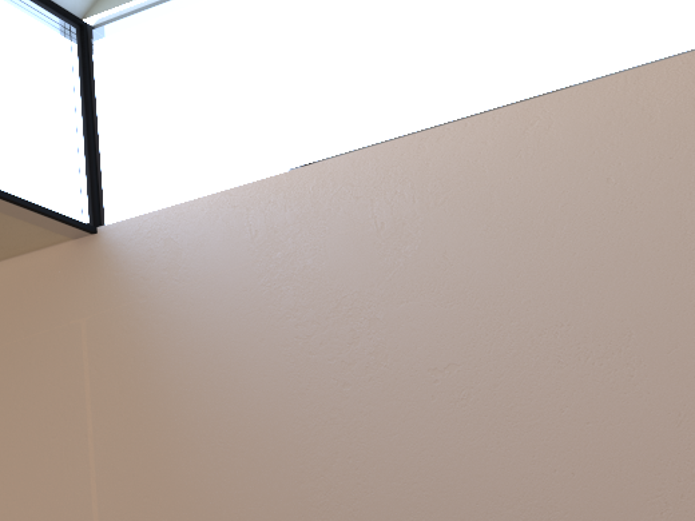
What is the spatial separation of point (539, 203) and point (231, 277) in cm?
73

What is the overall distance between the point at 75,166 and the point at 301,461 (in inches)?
39.9

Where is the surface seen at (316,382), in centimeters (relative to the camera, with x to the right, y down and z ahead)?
(-7, 26, 254)

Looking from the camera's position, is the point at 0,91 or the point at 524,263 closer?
the point at 524,263

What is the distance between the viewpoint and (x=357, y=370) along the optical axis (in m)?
2.50

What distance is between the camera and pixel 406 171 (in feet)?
8.46

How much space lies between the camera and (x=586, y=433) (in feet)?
7.38

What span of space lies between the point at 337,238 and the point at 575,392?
2.11ft

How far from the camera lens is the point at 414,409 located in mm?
2418

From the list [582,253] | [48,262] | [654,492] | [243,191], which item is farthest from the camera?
[48,262]

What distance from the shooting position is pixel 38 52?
3.01m

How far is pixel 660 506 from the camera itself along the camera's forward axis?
2.16 m

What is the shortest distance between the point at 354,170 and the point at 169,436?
73cm

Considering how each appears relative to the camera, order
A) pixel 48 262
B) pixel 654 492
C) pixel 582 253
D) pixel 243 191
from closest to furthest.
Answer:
pixel 654 492
pixel 582 253
pixel 243 191
pixel 48 262

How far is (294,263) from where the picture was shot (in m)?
2.64

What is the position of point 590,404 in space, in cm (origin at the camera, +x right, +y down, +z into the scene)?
(46, 28, 226)

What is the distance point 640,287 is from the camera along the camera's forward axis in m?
2.28

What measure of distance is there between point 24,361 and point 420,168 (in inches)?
43.6

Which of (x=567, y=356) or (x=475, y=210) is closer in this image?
(x=567, y=356)

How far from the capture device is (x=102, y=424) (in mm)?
2757

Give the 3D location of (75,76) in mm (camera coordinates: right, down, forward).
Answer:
(-706, -477, 3085)

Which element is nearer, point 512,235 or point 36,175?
point 512,235

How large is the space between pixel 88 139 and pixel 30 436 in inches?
29.9
